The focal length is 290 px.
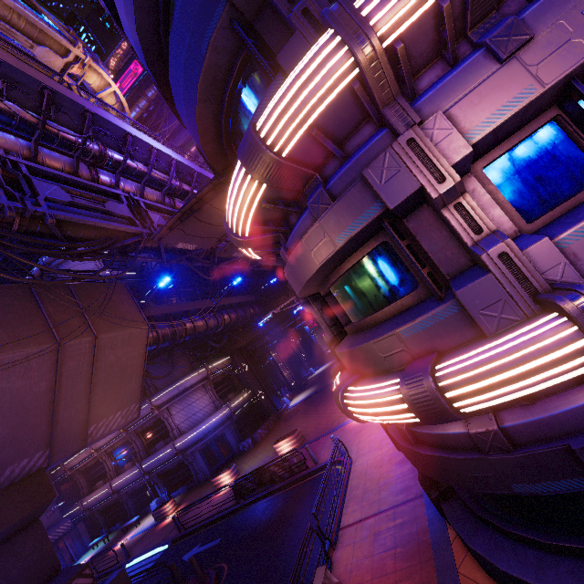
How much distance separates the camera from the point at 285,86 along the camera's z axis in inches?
167

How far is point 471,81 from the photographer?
4121 millimetres

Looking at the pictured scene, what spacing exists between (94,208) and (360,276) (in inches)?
453

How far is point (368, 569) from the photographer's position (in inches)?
309

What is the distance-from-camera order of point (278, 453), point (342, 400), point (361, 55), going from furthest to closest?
1. point (278, 453)
2. point (342, 400)
3. point (361, 55)

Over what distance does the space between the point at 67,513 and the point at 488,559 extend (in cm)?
4310

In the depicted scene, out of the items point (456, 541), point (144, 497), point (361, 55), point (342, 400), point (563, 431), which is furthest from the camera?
point (144, 497)

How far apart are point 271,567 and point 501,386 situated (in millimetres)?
11871

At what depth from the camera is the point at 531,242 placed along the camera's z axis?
3951 mm

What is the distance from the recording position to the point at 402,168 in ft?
13.8

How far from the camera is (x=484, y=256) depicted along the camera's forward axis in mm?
3920

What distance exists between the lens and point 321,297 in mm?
8156

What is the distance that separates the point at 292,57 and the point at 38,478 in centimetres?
1550

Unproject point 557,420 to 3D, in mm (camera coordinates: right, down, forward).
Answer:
(3663, 1772, 4035)

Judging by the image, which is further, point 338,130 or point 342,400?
point 342,400

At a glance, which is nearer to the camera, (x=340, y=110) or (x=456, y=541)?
(x=340, y=110)

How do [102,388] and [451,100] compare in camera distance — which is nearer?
[451,100]

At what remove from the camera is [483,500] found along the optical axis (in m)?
6.10

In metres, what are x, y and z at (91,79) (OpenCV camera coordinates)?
(-11.06, -11.72, 16.12)

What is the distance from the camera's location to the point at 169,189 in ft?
56.4

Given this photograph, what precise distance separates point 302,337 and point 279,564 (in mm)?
49423

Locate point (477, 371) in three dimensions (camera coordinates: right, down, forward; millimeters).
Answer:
(2336, 1005, 3674)

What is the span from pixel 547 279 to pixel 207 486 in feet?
95.3
